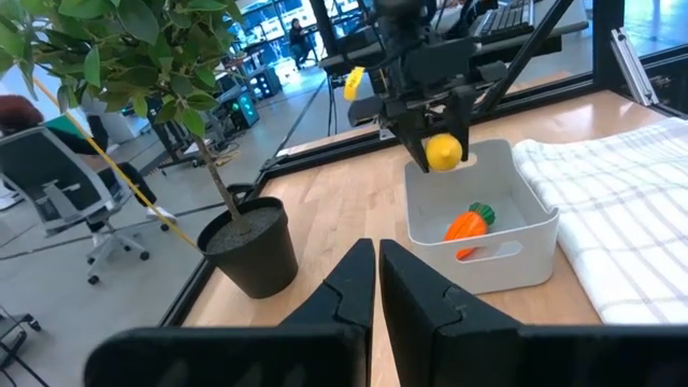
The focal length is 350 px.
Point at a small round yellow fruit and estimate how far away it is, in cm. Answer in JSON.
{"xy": [443, 148], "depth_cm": 38.6}
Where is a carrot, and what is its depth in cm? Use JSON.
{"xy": [474, 220], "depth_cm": 40.4}
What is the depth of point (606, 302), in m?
0.291
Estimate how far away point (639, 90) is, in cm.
57.5
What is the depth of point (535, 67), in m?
0.919
